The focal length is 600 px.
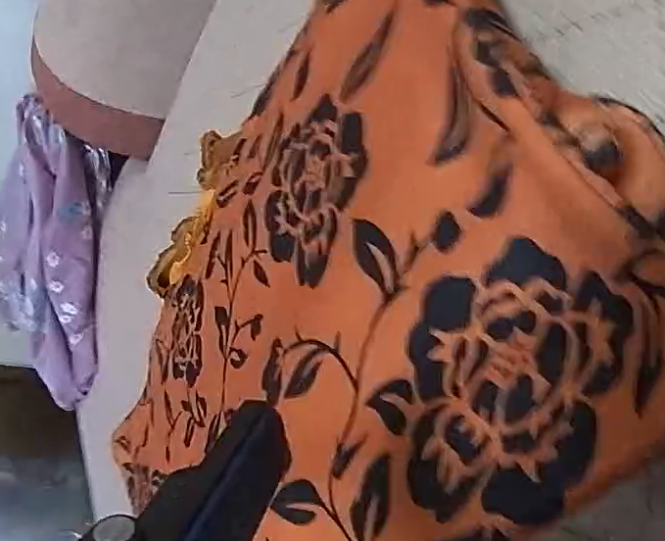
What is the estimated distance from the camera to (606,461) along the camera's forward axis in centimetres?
10.9

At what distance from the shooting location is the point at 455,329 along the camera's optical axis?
0.15 m

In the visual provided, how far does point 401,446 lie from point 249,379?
0.12 meters

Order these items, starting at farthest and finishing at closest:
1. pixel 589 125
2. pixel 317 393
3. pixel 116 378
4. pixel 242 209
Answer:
1. pixel 116 378
2. pixel 242 209
3. pixel 317 393
4. pixel 589 125

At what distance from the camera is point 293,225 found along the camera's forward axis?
249mm

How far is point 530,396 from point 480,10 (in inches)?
4.19

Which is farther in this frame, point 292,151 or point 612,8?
point 292,151

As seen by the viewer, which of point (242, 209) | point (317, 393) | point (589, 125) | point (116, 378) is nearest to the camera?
point (589, 125)

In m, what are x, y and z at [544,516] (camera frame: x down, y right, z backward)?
(0.055, 0.044, -0.120)

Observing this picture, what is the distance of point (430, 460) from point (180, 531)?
0.09 metres

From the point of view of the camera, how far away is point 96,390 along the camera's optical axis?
0.81m

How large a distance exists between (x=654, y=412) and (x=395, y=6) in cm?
15.4

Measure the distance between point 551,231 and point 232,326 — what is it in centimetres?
20.7

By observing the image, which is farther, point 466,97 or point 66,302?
point 66,302

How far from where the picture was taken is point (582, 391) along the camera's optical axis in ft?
0.38

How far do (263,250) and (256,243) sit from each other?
1.1 centimetres

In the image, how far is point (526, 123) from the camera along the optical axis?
13.4 centimetres

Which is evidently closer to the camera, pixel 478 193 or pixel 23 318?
pixel 478 193

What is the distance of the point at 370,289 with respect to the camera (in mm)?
190

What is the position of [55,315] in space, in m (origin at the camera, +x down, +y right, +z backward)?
(0.066, -0.409, -0.825)

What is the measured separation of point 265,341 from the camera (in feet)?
0.86

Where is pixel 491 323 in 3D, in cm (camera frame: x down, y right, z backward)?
(1.3, 3.8, -14.3)

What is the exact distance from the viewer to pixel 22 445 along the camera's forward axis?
1284 millimetres
